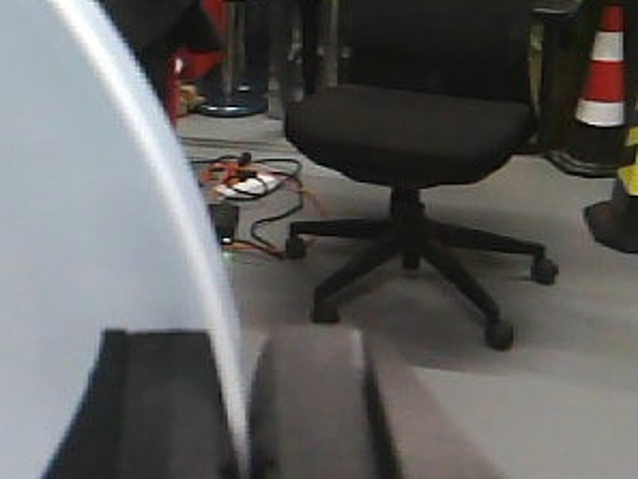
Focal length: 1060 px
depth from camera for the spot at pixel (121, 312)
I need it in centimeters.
12.2 centimeters
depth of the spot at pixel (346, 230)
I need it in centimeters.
262.0 centimeters
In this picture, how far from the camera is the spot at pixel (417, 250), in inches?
98.1 inches
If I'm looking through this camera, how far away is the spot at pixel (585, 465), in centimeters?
197.7 centimeters
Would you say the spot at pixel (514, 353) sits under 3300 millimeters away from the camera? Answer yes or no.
yes
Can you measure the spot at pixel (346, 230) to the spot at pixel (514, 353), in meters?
0.519 meters
